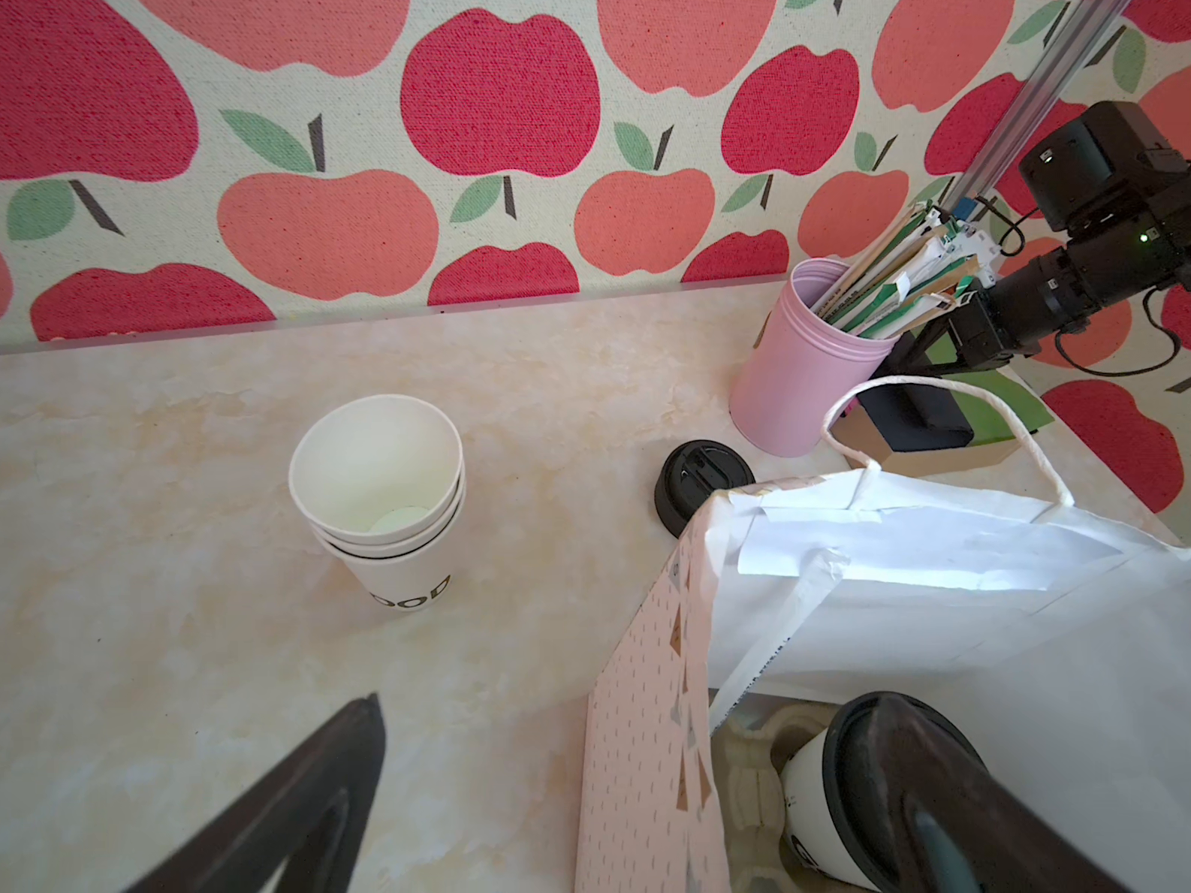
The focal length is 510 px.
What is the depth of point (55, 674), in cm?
31.4
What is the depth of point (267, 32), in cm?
37.6
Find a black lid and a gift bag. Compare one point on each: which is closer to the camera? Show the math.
Black lid: pixel (704, 469), depth ≈ 45.1 cm
Gift bag: pixel (1104, 656), depth ≈ 22.7 cm
Depths: 22.7 < 45.1
Answer: gift bag
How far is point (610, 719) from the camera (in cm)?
26.3
